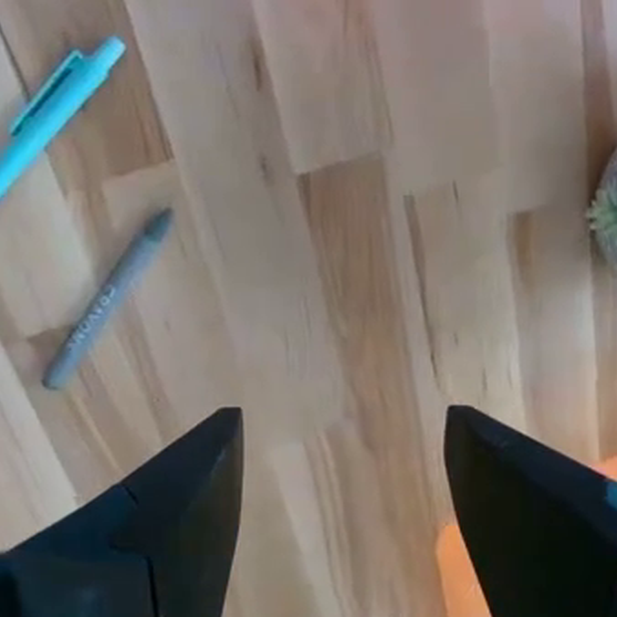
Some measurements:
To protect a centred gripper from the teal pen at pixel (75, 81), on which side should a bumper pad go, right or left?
left
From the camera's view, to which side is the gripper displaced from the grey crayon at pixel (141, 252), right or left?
right
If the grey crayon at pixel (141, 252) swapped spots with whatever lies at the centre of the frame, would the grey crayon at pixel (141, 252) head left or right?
right
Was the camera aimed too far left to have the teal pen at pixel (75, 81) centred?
no
